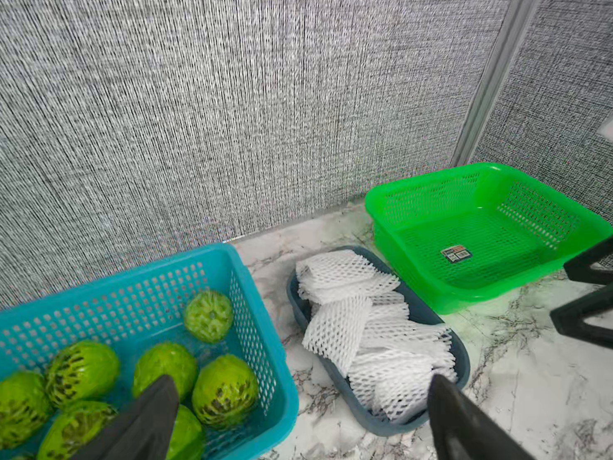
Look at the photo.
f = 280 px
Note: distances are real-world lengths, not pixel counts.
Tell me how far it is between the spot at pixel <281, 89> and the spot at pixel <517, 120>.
~57.1 centimeters.

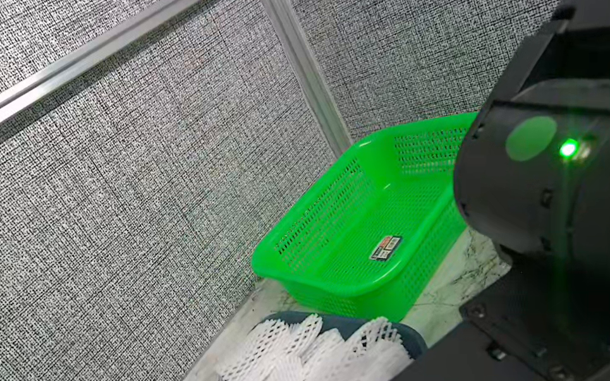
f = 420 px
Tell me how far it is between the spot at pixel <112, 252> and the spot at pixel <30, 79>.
~26.1 centimeters.

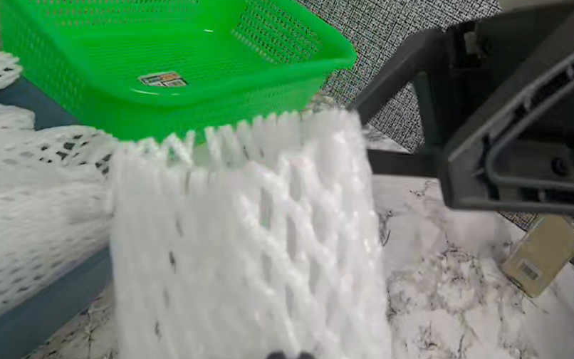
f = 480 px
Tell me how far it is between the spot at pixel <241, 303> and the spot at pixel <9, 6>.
~36.7 centimeters.

